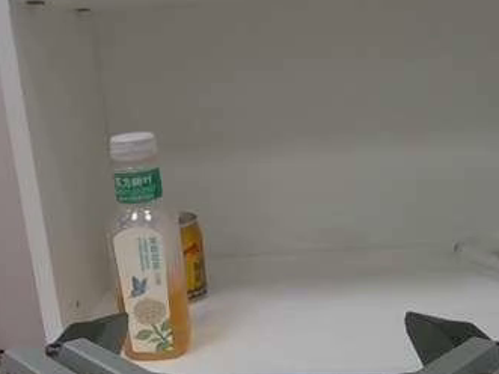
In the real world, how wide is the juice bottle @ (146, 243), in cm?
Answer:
5.9 centimetres
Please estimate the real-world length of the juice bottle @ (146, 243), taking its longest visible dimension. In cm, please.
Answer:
Around 20.2 centimetres, longest side.
